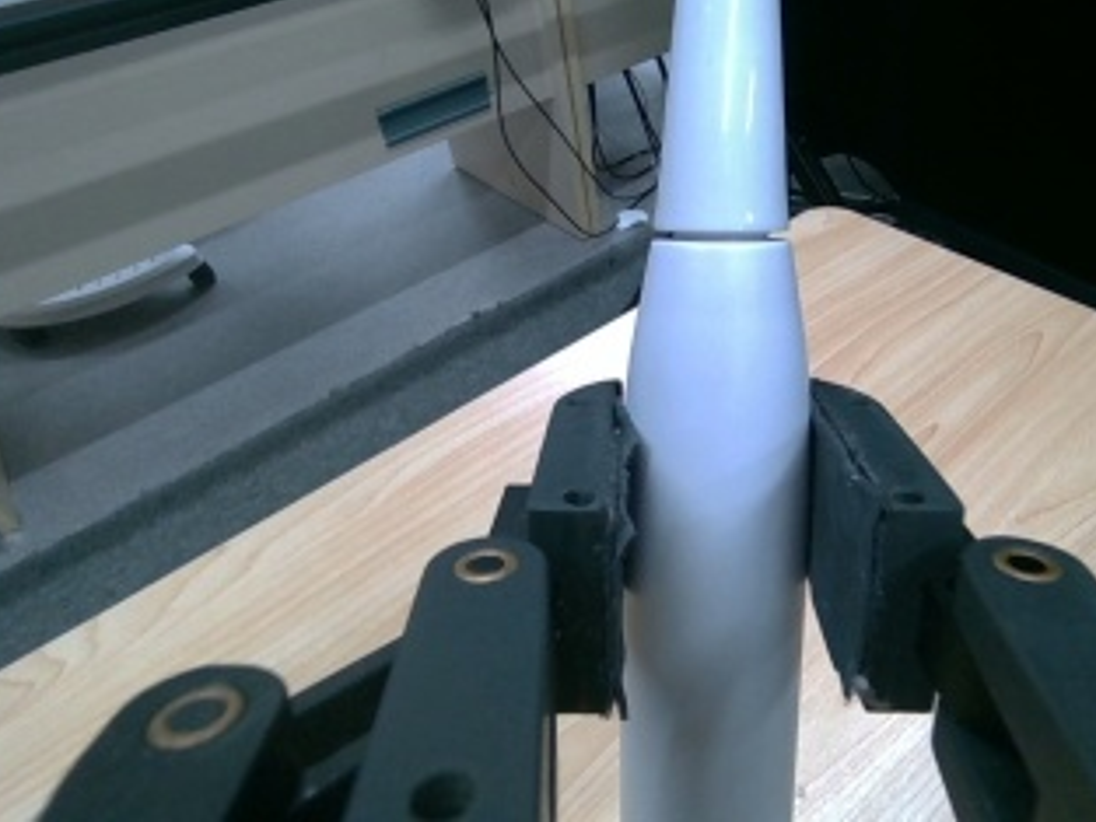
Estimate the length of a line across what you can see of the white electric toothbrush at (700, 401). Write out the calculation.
Real size ≈ 2.2 cm
Endpoints: (628, 400), (806, 404)
Size in the image = sqrt((806 - 628)^2 + (404 - 400)^2) = 178 px
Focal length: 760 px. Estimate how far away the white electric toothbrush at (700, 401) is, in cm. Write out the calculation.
Depth = focal length * real size / size in the image = 760 * 2.2 / 178 = 9.4 cm
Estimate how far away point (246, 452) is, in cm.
126.5
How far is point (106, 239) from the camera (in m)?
1.081
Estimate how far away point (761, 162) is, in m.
0.089
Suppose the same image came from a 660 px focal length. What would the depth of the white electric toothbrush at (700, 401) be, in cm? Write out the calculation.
Depth = focal length * real size / size in the image = 660 * 2.2 / 178 = 8.2 cm
